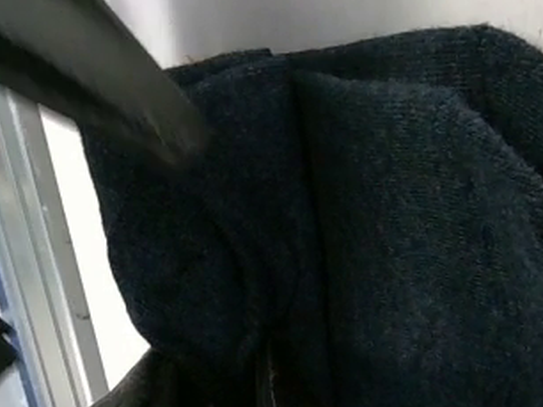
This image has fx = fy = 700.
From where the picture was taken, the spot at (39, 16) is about 0.080 meters away.
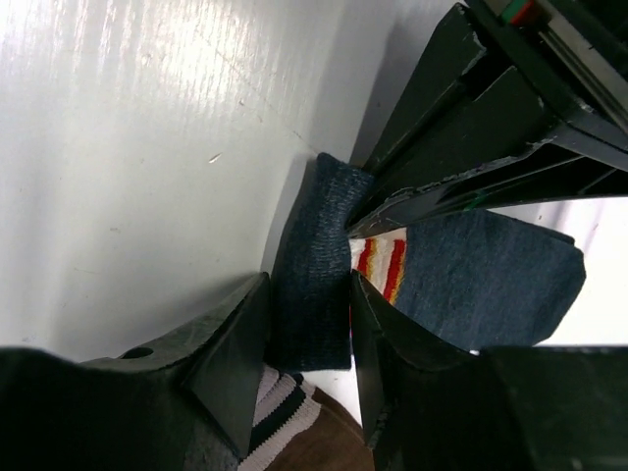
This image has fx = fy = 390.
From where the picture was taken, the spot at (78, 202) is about 0.114 meters away.
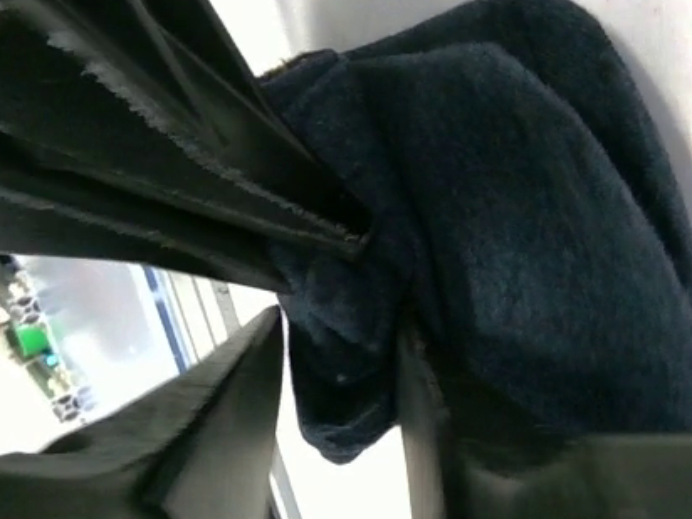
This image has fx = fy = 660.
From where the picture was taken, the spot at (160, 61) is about 0.095 meters away.
